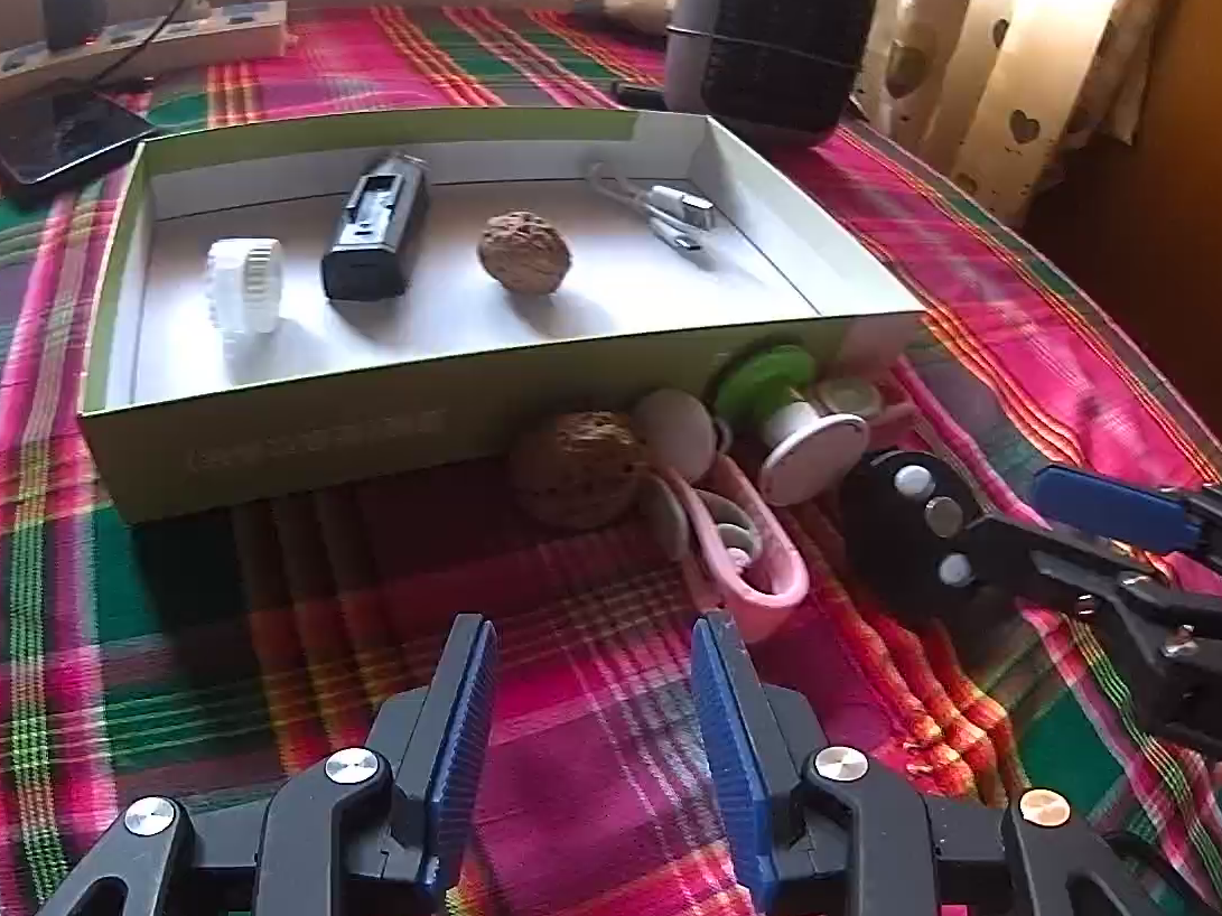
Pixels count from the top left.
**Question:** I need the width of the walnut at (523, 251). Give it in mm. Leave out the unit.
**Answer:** 31

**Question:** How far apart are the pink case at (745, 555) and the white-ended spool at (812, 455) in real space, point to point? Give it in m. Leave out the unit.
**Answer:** 0.036

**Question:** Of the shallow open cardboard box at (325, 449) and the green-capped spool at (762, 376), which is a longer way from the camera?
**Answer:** green-capped spool

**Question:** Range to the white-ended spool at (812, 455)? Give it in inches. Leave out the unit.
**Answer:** 6.7

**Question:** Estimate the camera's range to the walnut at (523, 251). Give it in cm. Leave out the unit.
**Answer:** 20.3

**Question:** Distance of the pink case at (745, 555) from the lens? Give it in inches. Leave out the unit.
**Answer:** 6.0

